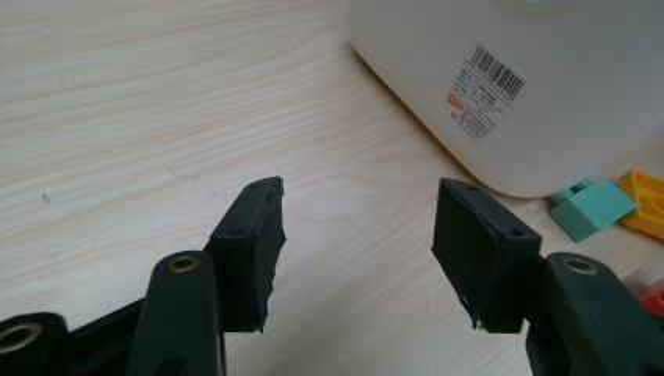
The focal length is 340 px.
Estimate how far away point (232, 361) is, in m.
0.120
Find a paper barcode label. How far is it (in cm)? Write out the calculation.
Position in the image: (487, 90)
Edge pixels: (457, 75), (505, 113)
Span in pixels = sqrt((505 - 457)^2 + (113 - 75)^2) = 61 px
Real span ≈ 2.7 cm
Distance from the camera = focal length * real span / span in pixels = 340 * 2.7 / 61 = 15.0 cm
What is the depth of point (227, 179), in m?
0.162
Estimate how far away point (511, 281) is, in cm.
7.2
